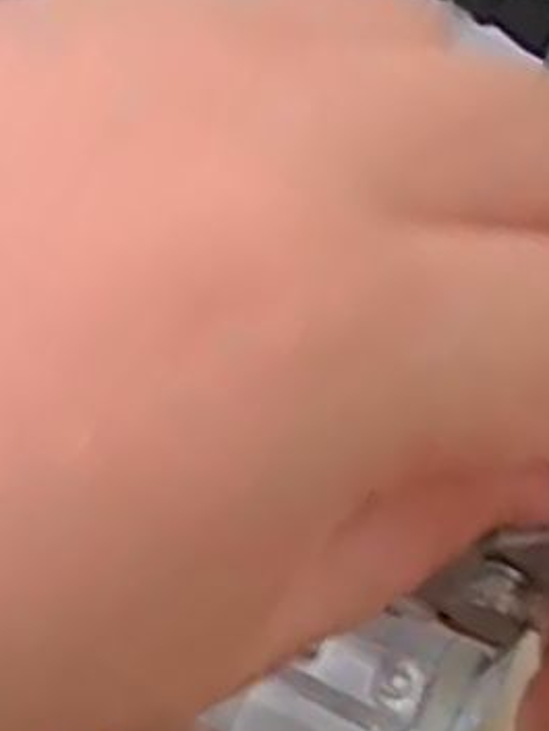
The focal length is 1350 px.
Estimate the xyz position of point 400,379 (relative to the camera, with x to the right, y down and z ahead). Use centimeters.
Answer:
(1.1, 0.1, 12.3)

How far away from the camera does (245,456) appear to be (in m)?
0.120

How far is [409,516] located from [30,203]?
0.190 ft

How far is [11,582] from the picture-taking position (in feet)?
0.403

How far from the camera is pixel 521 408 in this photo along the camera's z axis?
0.134m

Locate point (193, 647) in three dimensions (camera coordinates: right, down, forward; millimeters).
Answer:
(-8, 28, 135)

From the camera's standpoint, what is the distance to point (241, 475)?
12.0 cm

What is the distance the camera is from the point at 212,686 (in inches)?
5.63

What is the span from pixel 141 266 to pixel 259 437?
18 millimetres

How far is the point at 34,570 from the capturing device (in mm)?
122

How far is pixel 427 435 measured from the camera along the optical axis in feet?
0.418

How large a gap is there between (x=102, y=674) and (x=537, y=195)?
0.065 metres

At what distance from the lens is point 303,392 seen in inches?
4.67

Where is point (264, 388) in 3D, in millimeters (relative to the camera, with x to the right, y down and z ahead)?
(-1, 2, 117)

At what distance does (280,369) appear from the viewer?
117mm
